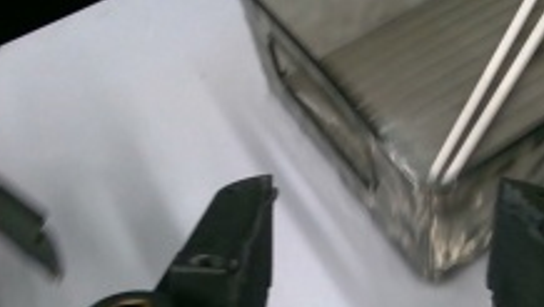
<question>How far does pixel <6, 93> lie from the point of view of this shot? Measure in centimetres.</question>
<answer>The depth is 36.8 cm.</answer>
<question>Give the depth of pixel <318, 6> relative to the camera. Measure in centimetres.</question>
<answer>Maybe 29.5 cm.</answer>
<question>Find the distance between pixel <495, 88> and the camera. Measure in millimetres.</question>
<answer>Close to 270 mm.</answer>
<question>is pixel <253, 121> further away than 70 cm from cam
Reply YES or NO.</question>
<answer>NO</answer>
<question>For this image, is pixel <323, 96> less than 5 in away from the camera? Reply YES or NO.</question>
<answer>NO</answer>
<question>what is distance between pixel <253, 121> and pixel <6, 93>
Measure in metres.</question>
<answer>approx 0.174 m</answer>
